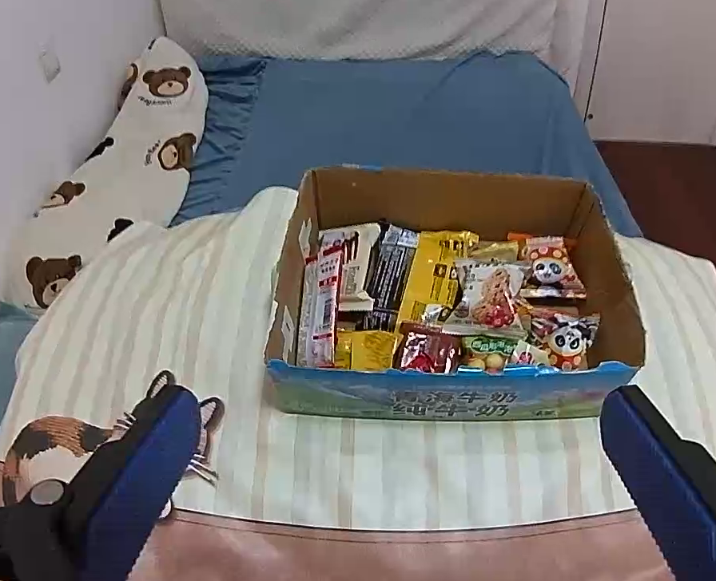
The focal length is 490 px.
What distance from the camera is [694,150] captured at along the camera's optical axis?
1.900 m

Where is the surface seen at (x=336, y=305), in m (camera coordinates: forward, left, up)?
(0.478, 0.021, -0.014)

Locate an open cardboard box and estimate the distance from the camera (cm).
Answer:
(614, 261), 44.9 cm

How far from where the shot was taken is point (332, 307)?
18.76 inches

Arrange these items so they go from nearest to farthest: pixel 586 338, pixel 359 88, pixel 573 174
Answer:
pixel 586 338 < pixel 573 174 < pixel 359 88

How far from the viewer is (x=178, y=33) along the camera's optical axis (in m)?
1.589

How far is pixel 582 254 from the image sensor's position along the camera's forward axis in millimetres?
521

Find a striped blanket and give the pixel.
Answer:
(171,308)

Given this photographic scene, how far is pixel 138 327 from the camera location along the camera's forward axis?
0.528m

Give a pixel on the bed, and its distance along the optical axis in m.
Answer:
(417,109), 1.399 m

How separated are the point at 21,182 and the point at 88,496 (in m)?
1.256

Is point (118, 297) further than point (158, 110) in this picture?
No

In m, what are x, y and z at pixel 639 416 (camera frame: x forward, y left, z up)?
(0.088, -0.058, -0.028)

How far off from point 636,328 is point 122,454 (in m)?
0.434

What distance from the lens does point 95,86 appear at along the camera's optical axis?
4.107 ft

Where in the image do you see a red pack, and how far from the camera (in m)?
[431, 349], 0.466 m

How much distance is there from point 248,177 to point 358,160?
11.69 inches

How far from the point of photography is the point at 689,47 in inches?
60.58

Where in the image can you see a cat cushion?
(49, 444)

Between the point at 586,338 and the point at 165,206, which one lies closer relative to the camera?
the point at 586,338

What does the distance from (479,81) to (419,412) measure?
1352 millimetres

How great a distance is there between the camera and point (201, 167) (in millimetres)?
1302

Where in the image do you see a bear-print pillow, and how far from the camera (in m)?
(114, 174), 1.178 m
